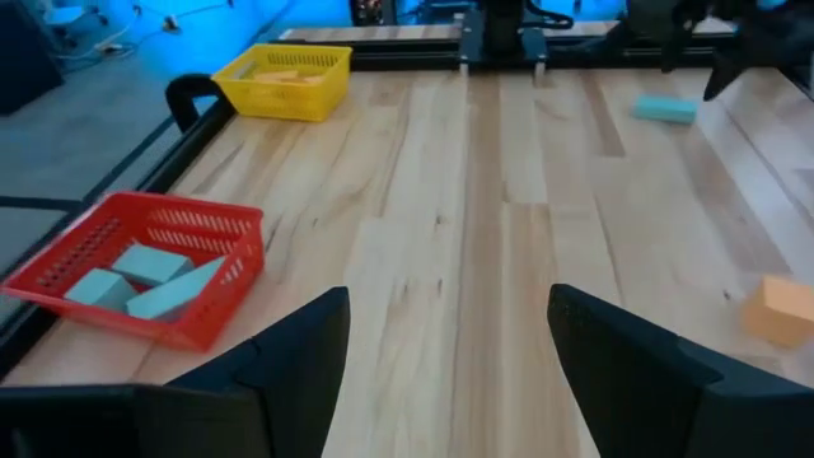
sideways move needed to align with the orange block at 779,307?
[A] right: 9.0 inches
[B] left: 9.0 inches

[A] right: 9.0 inches

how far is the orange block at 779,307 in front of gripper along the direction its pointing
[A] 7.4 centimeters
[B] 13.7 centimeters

[B] 13.7 centimeters

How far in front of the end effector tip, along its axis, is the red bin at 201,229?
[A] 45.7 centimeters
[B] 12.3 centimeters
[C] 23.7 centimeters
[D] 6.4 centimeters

[C] 23.7 centimeters

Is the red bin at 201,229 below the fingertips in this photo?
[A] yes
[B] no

[B] no

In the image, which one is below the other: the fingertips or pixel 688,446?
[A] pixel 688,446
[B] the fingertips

[A] pixel 688,446

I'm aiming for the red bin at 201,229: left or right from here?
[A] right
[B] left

[B] left

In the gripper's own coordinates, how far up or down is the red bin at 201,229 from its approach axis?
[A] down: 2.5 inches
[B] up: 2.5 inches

[A] down: 2.5 inches

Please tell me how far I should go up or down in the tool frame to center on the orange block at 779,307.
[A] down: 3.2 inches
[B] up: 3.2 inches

[A] down: 3.2 inches

